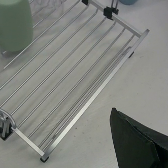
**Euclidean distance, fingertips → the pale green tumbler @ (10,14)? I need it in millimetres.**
approx. 212 mm

